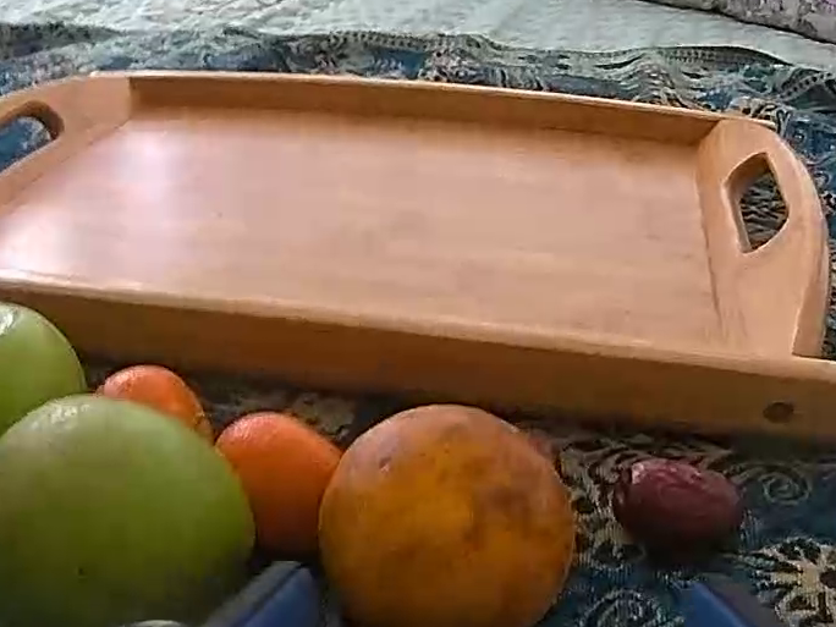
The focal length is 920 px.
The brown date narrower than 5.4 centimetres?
Yes

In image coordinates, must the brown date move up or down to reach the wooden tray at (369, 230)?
Up

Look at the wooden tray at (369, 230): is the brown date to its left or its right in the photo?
Right

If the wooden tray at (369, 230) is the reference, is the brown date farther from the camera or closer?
Closer

